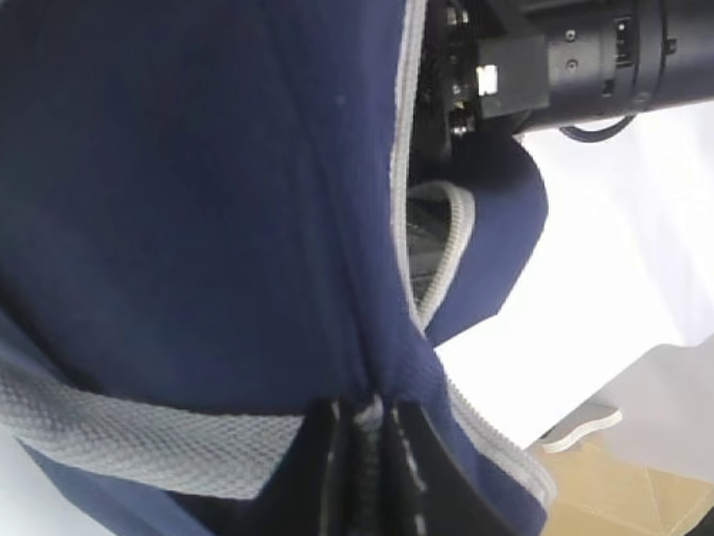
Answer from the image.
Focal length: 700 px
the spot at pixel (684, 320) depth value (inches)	21.3
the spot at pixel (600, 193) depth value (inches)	19.2
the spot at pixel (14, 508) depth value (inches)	11.0
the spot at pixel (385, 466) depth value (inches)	3.9
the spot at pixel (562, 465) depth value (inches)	62.3
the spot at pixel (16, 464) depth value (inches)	11.0
